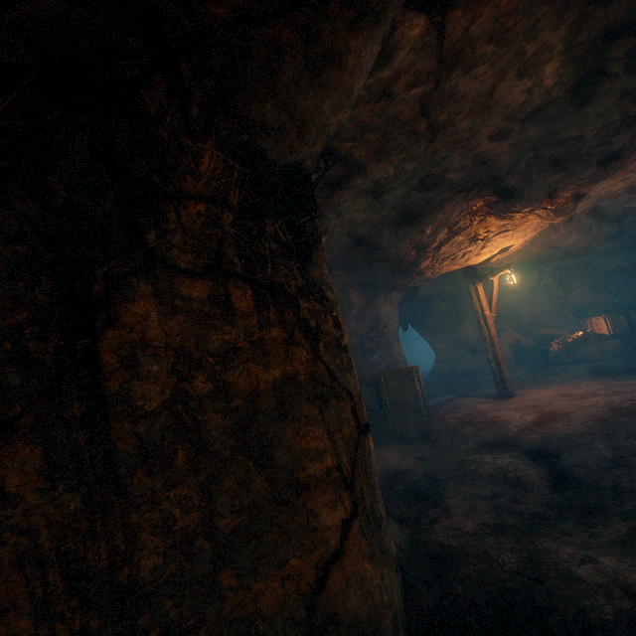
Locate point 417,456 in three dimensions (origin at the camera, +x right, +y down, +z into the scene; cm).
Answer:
(217, 301, 691)

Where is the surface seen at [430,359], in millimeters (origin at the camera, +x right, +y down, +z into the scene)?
(9449, 3455, 26641)

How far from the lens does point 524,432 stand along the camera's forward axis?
701cm

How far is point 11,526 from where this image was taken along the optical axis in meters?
1.99

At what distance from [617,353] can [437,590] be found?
16.8m

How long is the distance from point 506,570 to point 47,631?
376 cm

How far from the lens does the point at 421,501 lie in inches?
192

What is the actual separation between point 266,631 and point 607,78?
22.8ft

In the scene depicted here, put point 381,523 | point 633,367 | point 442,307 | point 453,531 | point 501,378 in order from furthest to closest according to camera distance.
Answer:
point 442,307
point 633,367
point 501,378
point 453,531
point 381,523

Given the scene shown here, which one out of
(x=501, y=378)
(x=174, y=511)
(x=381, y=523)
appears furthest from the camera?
(x=501, y=378)

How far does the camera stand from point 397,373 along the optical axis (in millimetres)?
8812

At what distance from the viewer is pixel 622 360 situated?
1304 centimetres

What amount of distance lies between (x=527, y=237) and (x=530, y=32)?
8045 mm

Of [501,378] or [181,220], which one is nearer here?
[181,220]

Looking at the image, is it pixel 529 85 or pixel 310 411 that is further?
pixel 529 85

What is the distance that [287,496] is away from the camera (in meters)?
2.50

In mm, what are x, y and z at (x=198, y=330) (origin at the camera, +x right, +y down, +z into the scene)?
(-958, 99, 2545)

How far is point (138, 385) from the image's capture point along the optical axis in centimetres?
233

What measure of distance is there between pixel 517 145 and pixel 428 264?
4055mm

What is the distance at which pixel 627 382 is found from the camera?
30.5ft

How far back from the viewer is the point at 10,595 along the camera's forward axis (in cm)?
199

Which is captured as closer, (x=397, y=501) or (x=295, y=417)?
(x=295, y=417)

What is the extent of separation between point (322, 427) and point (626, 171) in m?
9.57
